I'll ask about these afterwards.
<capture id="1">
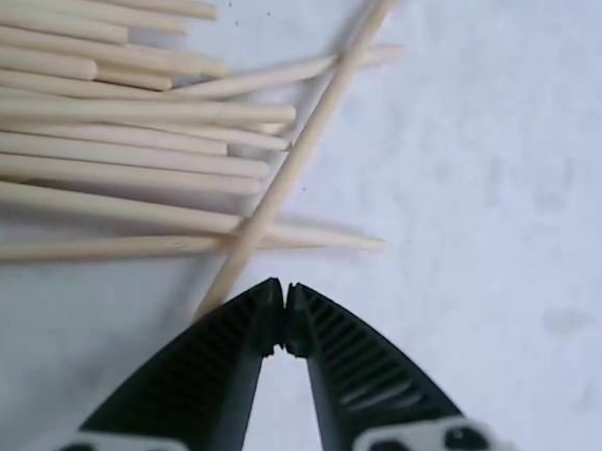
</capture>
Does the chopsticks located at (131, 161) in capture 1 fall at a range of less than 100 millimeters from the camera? nope
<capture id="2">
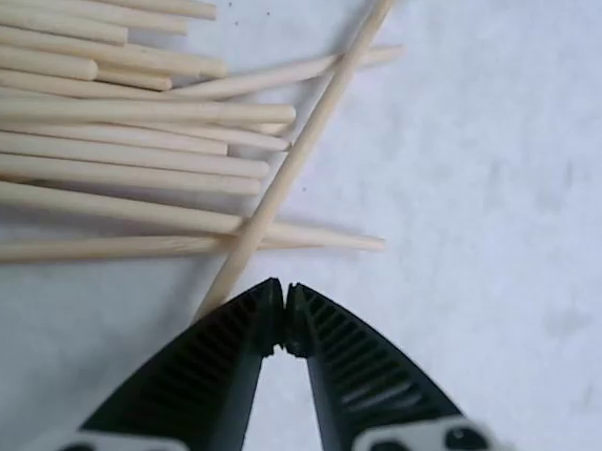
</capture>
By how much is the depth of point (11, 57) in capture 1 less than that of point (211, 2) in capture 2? 20 millimeters
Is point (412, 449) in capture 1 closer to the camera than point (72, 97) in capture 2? yep
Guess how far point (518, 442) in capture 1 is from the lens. approximately 168 millimeters
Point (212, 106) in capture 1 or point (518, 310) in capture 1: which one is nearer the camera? point (212, 106) in capture 1
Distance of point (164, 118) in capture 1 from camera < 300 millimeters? yep
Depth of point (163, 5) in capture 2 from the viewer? approximately 145 millimeters
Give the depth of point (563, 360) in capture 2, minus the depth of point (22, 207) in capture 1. 41 millimeters
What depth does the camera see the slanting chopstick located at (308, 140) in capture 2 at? approximately 152 millimeters
